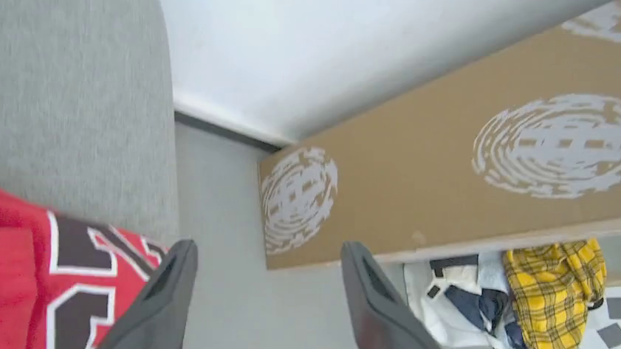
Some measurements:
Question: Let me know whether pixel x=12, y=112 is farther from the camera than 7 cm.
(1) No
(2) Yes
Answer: (2) Yes

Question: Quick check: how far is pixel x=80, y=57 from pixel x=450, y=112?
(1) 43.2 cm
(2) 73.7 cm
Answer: (1) 43.2 cm

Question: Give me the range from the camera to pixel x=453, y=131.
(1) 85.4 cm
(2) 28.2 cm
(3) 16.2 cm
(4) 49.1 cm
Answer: (4) 49.1 cm

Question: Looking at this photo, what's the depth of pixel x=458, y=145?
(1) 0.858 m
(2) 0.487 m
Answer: (2) 0.487 m

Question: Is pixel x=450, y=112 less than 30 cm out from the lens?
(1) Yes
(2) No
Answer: (2) No

